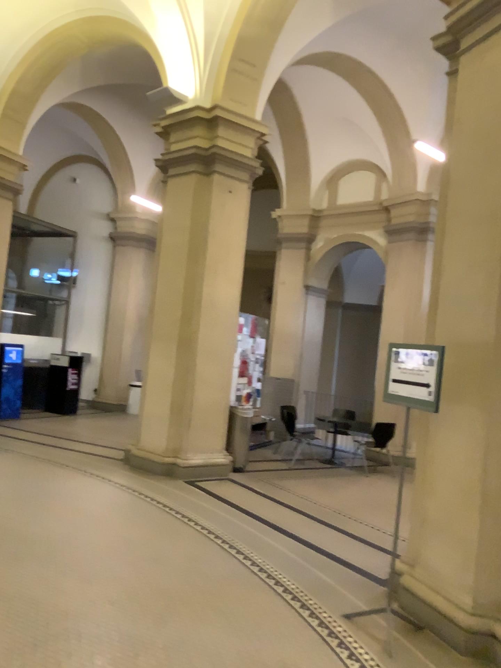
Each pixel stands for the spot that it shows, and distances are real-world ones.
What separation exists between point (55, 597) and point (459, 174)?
3.82 meters

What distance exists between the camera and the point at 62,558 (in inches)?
158

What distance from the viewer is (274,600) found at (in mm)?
3713

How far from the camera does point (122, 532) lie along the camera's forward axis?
466 centimetres

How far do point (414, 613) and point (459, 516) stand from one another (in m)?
0.72

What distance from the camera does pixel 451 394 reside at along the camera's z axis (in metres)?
3.75

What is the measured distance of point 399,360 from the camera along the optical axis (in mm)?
3506

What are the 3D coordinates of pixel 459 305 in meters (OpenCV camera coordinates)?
(1.41, -0.18, 3.76)

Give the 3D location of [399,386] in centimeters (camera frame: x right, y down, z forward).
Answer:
(93, 34, 348)

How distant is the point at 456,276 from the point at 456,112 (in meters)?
1.14

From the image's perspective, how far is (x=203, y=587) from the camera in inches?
149

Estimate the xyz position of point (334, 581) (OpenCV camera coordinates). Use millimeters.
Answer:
(607, 1840, 4078)

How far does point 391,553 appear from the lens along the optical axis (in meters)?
4.68

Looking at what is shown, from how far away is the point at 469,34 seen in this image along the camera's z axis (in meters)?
3.85

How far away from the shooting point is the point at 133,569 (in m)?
3.96
